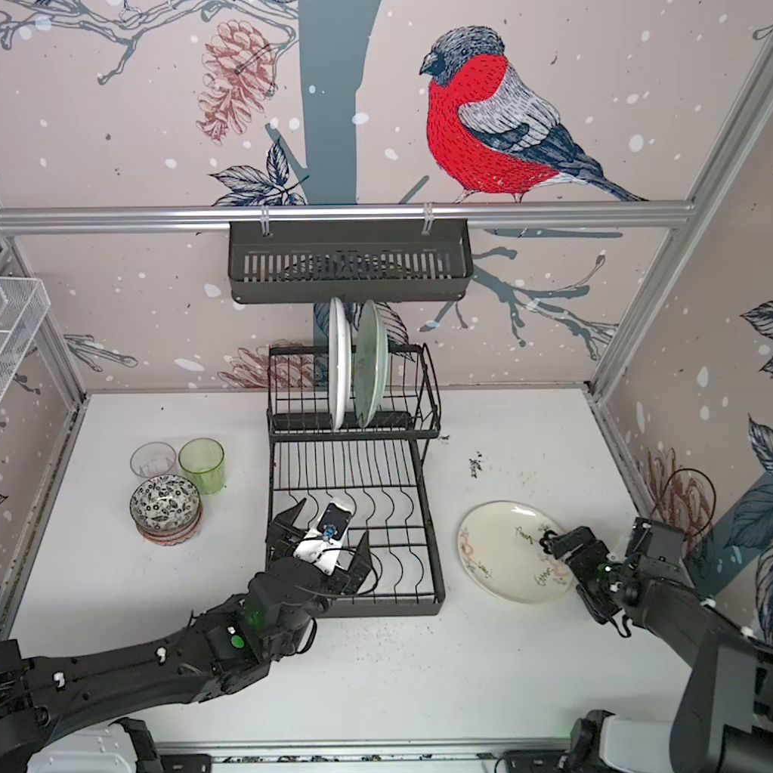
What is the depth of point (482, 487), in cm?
107.0
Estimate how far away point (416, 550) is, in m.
0.96
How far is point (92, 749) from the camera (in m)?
0.58
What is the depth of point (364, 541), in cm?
73.4
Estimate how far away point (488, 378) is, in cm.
126.8
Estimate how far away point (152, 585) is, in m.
0.96
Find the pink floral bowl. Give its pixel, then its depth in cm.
(159, 502), 98.7 cm
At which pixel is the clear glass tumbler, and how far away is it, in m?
(153, 459), 1.066 m
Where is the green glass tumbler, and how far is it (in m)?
(202, 458), 1.019 m
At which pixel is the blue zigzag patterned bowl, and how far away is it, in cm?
(183, 540), 94.5 cm
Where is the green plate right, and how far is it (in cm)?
(371, 363), 77.4 cm
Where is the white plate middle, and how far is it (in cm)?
(339, 338), 75.7 cm
